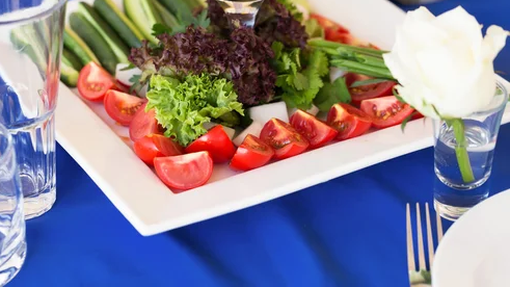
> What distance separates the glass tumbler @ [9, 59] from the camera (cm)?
Approximately 79.9 cm.
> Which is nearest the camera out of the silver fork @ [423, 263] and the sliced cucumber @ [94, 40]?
The silver fork.
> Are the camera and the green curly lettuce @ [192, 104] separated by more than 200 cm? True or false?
False.
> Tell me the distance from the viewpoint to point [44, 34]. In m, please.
Approximately 0.806 m.
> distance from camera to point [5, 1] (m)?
Approximately 0.874 m.
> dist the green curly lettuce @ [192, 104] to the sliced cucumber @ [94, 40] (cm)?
Approximately 16.8 cm.
